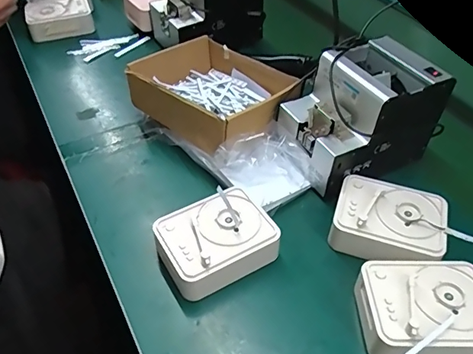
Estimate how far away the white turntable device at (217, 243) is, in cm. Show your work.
Edge pixels: (165, 267), (267, 214)
Physical span ≈ 13.5 cm
Span in the image = √((267 − 165)² + (267 − 214)²) = 115 px
Focal length ≈ 440 px
Depth = focal length × physical span ÷ span in the image = 440 × 13.5 ÷ 115 = 51.7 cm
